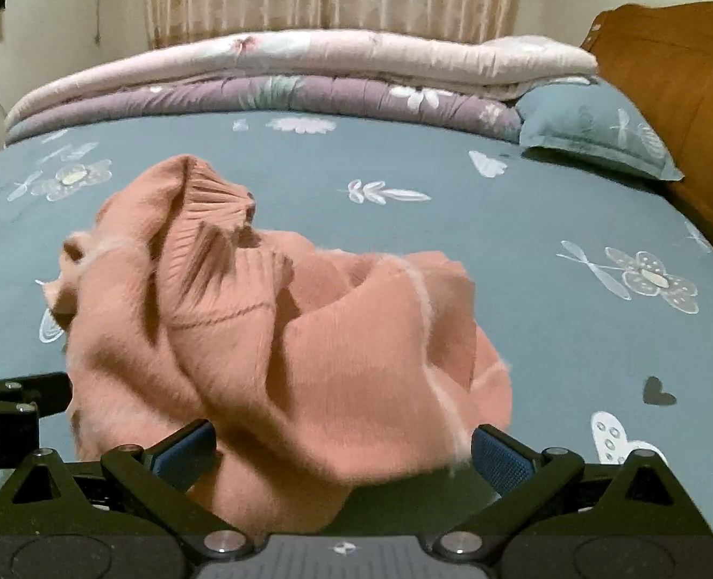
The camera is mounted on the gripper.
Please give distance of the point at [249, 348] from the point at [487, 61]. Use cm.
96 cm
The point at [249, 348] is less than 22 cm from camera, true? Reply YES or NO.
YES
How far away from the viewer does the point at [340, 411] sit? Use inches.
6 in
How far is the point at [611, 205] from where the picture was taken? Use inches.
24 in
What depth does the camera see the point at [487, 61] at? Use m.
0.81 m
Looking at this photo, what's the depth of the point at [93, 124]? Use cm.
92 cm
